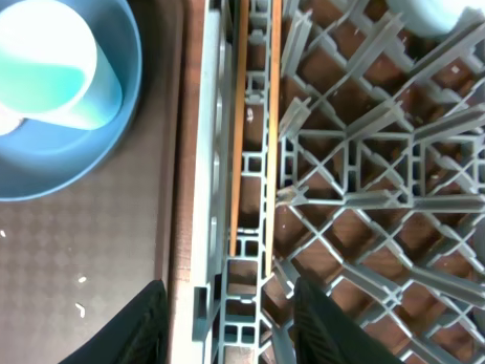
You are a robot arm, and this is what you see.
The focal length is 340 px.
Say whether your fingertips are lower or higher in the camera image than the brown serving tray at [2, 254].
In the camera image, the fingertips appear lower than the brown serving tray at [2, 254].
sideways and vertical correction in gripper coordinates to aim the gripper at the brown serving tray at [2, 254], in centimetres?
Move the gripper 19.4 centimetres to the left and 10.9 centimetres down.
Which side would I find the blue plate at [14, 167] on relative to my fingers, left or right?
Left for the blue plate at [14, 167].
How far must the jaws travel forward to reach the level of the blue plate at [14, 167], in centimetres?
19.9 centimetres in the pointing direction.
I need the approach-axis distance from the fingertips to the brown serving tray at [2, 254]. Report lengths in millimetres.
170 millimetres in the pointing direction.
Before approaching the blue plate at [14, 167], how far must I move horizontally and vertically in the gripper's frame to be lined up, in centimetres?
The in-plane displacement from the gripper axis to the blue plate at [14, 167] amounts to 18.2 centimetres to the left and 3.8 centimetres down.
